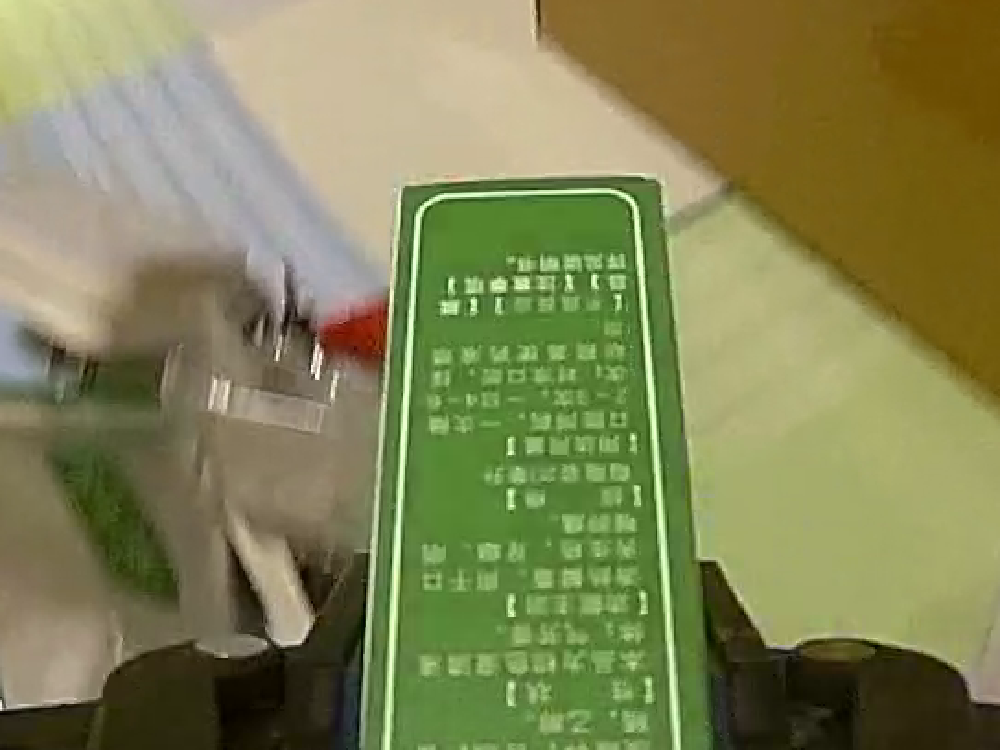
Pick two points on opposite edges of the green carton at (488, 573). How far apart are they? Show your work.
Physical span ≈ 2.9 cm
Opposite edges: (371, 573), (700, 573)
Span in the image = 700 - 371 = 329 px
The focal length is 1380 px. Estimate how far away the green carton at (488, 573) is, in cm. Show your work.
Depth = focal length · physical span / span in the image = 1380 · 2.9 / 329 = 12.2 cm
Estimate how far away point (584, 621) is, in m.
0.116
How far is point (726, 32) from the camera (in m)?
0.382
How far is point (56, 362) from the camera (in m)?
0.371
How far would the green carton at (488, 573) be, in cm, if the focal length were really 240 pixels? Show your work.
Depth = focal length · physical span / span in the image = 240 · 2.9 / 329 = 2.1 cm
